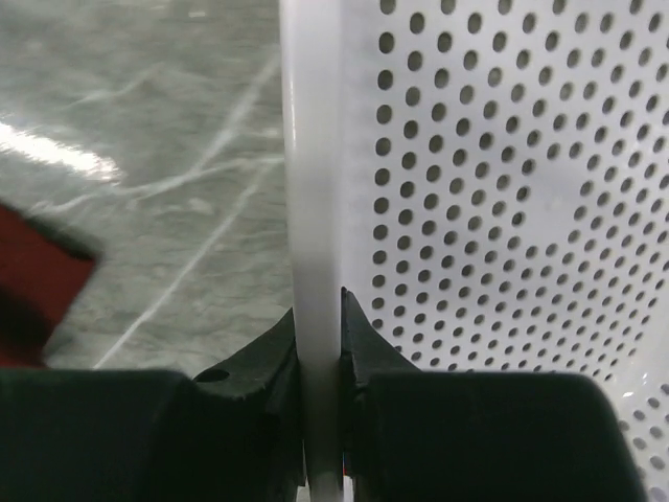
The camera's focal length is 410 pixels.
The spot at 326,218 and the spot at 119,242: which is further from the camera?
The spot at 119,242
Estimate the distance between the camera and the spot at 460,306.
205 mm
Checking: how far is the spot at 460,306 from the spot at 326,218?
147 mm
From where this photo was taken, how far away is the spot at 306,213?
75 mm
